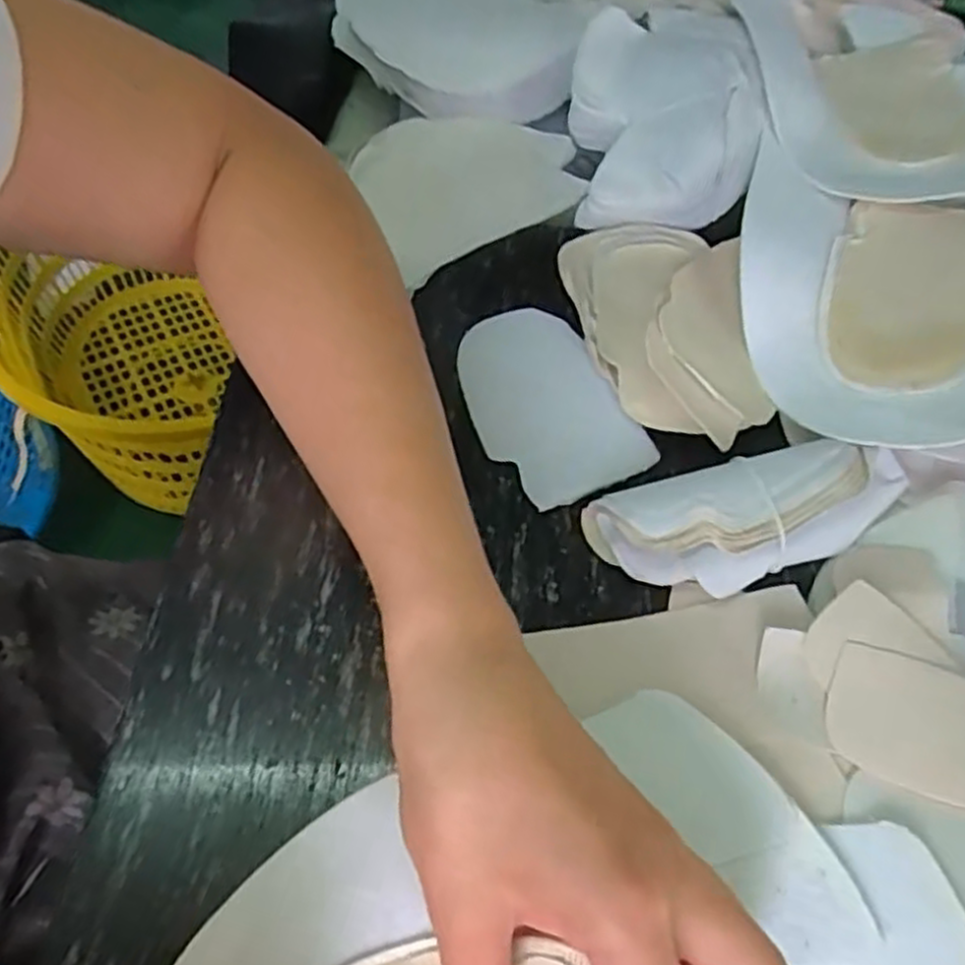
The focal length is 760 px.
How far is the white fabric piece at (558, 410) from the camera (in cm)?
35.1
